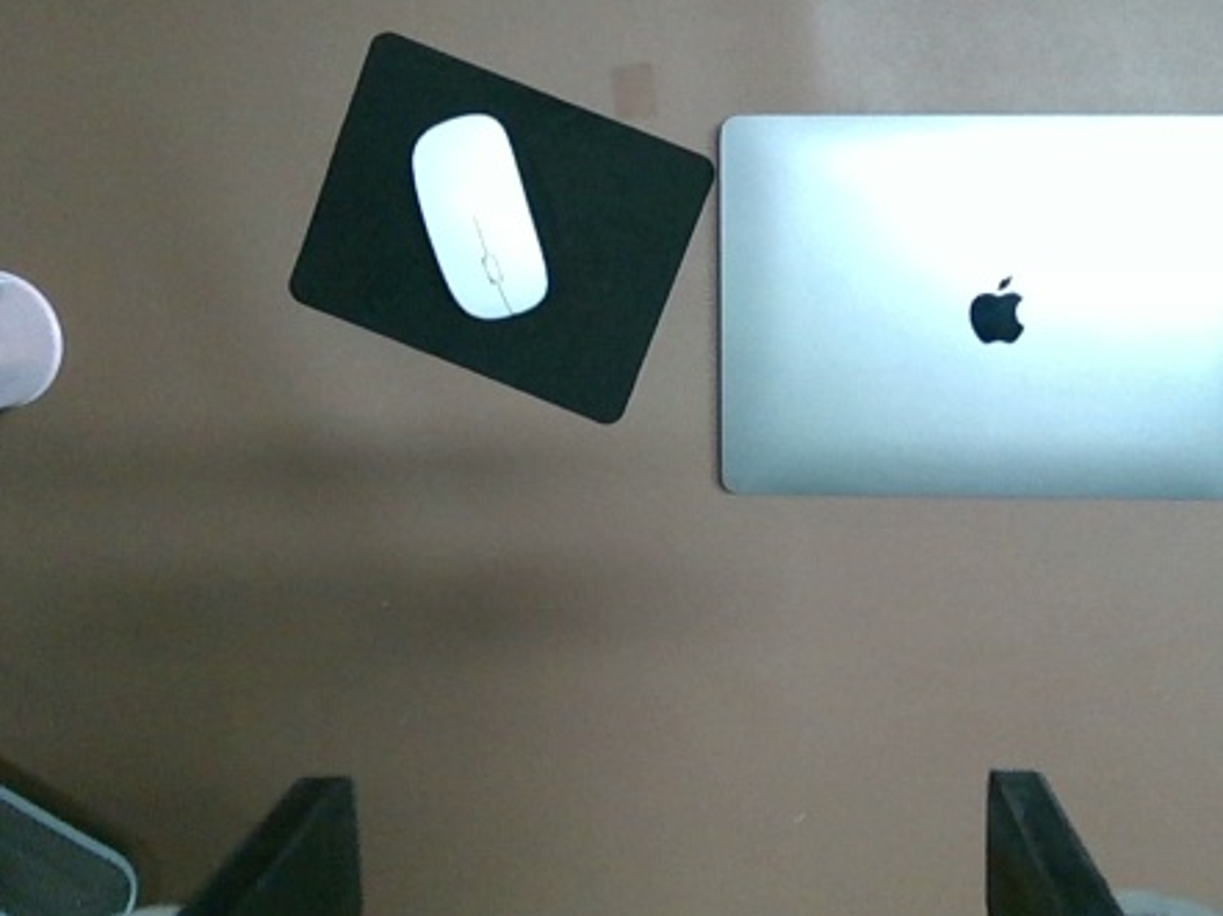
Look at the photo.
Which way should the camera pan to push the laptop further from the centre of the view, left or right?
Answer: Left.
Were the wrist camera rolled upside down about its lens axis, would the laptop show up to the left or right of the white mouse?
Answer: Left.
Compared with the laptop, is the white mouse the object that calls for a narrower grip from the robot hand?
Answer: Yes.
